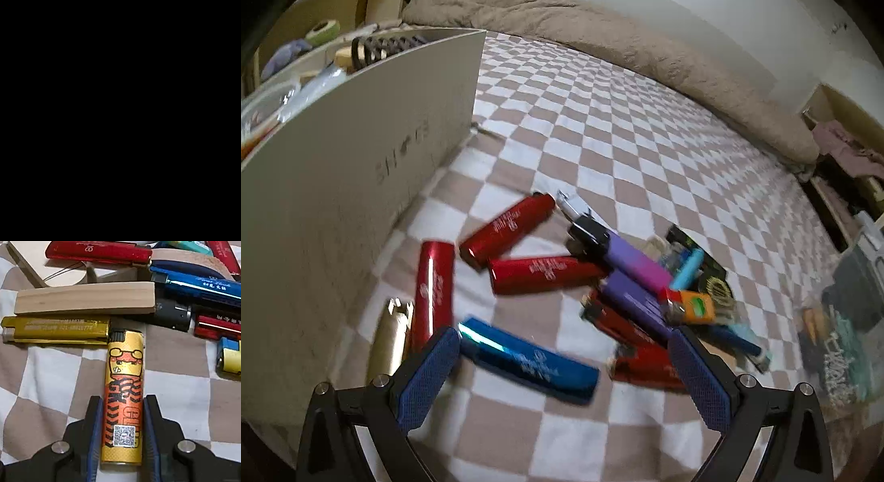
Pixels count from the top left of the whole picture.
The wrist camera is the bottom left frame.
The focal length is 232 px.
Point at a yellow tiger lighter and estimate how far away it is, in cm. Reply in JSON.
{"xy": [124, 395], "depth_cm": 11.6}
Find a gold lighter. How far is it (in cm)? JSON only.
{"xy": [56, 330], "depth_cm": 14.4}
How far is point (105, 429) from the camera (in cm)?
11.0
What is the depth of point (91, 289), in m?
0.14
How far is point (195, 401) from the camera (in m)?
0.12
